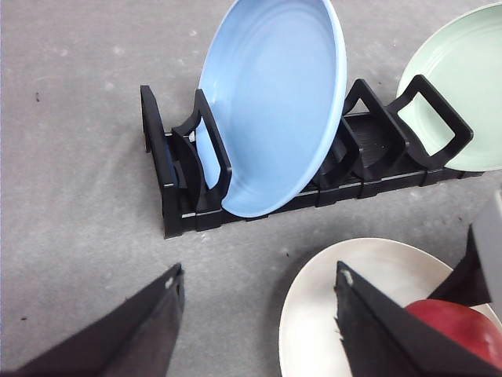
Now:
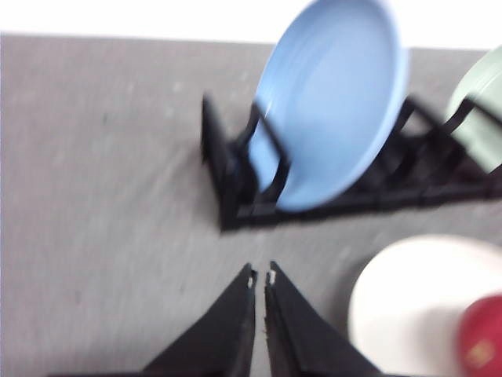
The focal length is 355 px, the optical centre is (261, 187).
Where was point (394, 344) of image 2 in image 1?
[318, 342]
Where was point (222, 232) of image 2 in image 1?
[166, 237]
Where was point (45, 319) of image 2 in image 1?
out of view
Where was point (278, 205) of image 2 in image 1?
[222, 206]
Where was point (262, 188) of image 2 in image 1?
[207, 185]
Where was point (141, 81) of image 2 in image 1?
[76, 43]
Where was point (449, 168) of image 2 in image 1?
[388, 163]
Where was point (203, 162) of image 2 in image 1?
[147, 153]
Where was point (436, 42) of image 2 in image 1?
out of view
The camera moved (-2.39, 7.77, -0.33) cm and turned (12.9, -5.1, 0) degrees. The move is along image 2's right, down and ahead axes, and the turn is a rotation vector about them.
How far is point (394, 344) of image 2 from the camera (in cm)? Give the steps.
Same point in image 1: (318, 342)
Lens distortion: small
With the camera's turn undone = (318, 342) rotated by (-12.9, 5.1, 0) degrees = (362, 454)
Disparity in y = 454 - 344 = 110 px
Pixels from centre = 454 - 187 = 267 px
Depth = (focal length * move down - pixels from centre * move ahead) / disparity = (355 * 7.77 - 267 * (-0.33)) / 110 = (2758.35 - (-88.11)) / 110 = 2846.46 / 110 = 25.9 cm
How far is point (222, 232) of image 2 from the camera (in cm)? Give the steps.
Same point in image 1: (166, 237)
Lens distortion: small
With the camera's turn undone = (166, 237) rotated by (-12.9, 5.1, 0) degrees = (195, 321)
Disparity in y = 321 - 232 = 89 px
Pixels from centre = 321 - 187 = 134 px
Depth = (focal length * move down - pixels from centre * move ahead) / disparity = (355 * 7.77 - 134 * (-0.33)) / 89 = (2758.35 - (-44.22)) / 89 = 2802.57 / 89 = 31.5 cm
